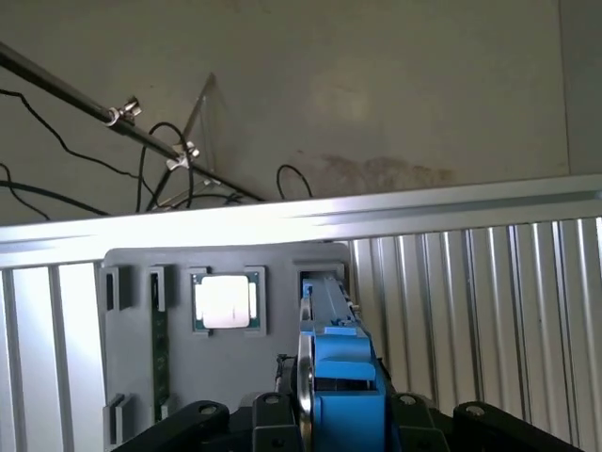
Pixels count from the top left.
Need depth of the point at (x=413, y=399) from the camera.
roughly 4.3 inches
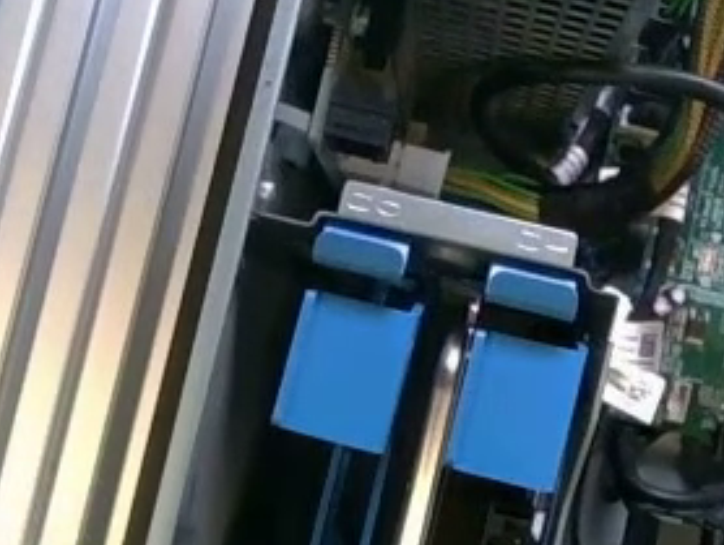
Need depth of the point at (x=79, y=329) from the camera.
roughly 14.1 inches
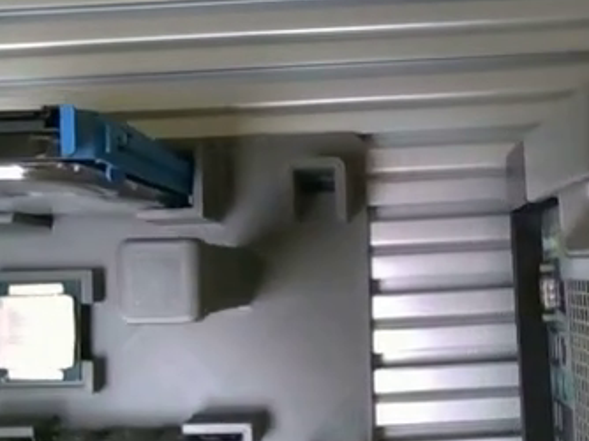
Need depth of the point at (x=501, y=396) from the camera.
roughly 14.2 inches
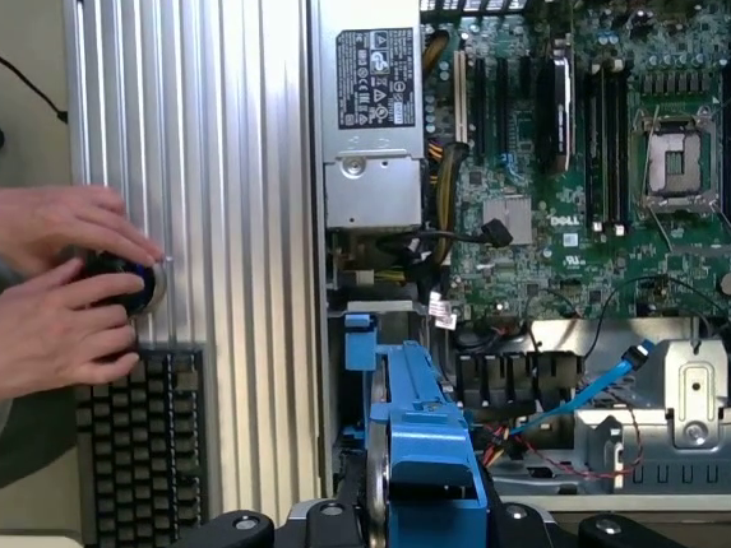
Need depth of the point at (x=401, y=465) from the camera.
roughly 4.4 inches
